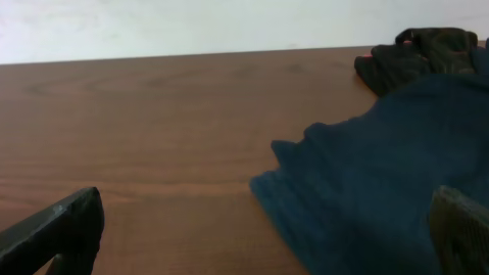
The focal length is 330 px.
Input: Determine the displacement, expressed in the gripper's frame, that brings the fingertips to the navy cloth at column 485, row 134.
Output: 21.7 cm to the right; 10.1 cm down; 20.7 cm forward
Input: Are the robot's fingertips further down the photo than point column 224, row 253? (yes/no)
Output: No
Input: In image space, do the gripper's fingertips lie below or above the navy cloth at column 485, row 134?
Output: Below
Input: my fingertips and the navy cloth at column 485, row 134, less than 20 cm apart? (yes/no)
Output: No
